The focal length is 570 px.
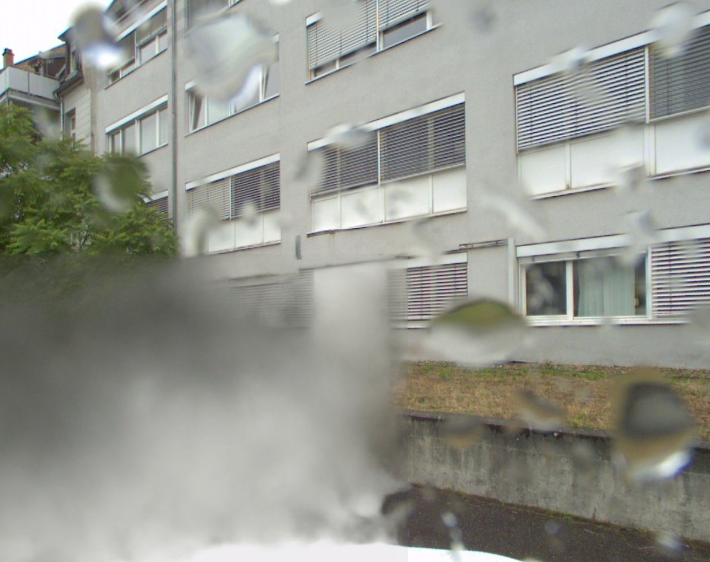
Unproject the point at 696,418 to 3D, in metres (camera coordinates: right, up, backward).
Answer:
(2.78, -1.12, -4.86)

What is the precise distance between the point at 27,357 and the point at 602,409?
4.82 meters

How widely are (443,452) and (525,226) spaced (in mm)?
6335

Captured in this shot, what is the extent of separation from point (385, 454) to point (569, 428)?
5.93 ft

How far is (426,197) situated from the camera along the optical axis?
1226 cm

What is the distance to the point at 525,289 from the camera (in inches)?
476

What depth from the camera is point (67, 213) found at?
13.7 metres

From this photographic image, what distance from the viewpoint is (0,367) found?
11.9ft

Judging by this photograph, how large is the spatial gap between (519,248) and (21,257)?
12037mm

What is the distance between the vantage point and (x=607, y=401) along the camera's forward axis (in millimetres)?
5733

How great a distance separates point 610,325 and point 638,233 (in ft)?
4.85

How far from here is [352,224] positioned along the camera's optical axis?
13.5 metres

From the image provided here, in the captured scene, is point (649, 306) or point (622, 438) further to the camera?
point (649, 306)

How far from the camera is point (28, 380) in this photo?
357 centimetres

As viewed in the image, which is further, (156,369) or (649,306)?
(649,306)

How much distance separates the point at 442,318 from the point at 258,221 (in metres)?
6.21

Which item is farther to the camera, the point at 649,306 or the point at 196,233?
the point at 196,233

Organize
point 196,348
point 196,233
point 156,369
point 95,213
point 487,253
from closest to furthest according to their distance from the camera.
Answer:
point 156,369, point 196,348, point 487,253, point 95,213, point 196,233

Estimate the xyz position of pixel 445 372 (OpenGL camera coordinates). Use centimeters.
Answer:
(132, -137, -864)

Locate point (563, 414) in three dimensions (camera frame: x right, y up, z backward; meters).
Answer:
(1.83, -1.18, -5.19)

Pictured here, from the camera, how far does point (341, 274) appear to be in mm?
13383

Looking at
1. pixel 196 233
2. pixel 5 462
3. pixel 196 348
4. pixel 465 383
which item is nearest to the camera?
pixel 5 462

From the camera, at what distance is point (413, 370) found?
9.89 meters
